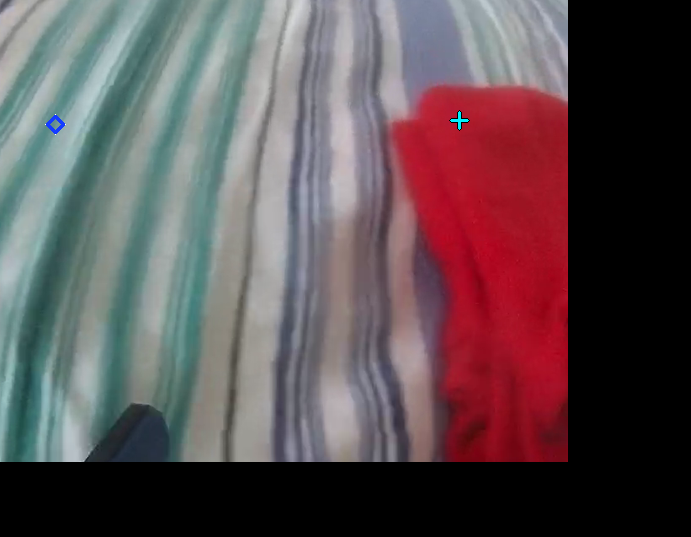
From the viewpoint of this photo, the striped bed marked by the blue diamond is 17.1 cm away.
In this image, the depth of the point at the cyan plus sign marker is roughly 23.3 cm.
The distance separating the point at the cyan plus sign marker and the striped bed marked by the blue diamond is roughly 17.7 cm.
